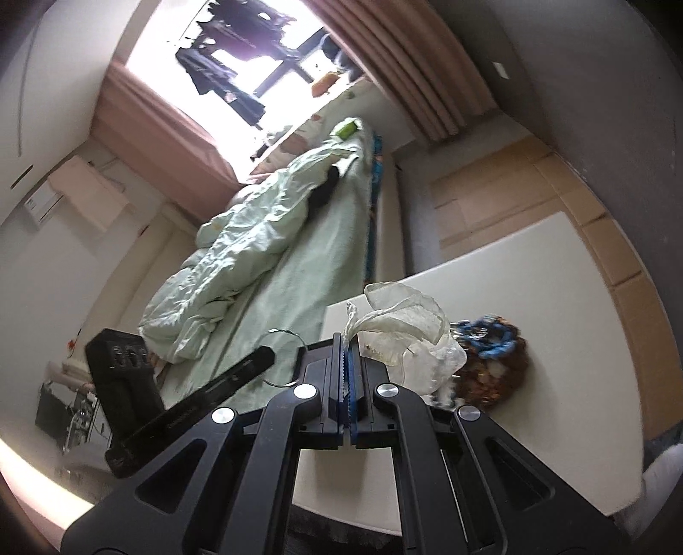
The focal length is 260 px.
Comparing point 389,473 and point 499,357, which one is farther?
point 389,473

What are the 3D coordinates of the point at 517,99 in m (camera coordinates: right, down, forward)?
(0.857, -0.851, 0.848)

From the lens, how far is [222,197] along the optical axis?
1.991m

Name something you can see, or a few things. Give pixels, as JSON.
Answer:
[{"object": "thin silver wire hoop", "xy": [284, 359]}, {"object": "crumpled clear plastic bag", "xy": [405, 337]}]

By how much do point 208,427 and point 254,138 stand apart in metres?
2.981

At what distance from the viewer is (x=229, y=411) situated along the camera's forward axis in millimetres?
68

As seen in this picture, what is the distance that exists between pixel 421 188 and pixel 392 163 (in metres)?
0.262

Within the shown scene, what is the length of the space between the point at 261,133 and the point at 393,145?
1547 millimetres

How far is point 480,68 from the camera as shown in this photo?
100.4 cm

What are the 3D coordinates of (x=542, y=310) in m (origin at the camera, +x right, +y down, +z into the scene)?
(0.222, 0.040, 0.226)

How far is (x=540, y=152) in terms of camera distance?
33.79 inches

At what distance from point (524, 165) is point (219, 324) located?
4.782 feet

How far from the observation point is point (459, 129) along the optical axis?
55.33 inches

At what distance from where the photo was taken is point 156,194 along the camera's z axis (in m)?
2.133

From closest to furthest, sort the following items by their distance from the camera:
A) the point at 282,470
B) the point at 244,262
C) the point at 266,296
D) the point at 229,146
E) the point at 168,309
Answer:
the point at 282,470 < the point at 266,296 < the point at 244,262 < the point at 168,309 < the point at 229,146

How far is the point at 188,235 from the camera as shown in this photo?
90.87 inches

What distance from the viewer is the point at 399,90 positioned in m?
1.220

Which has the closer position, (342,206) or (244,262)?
(342,206)
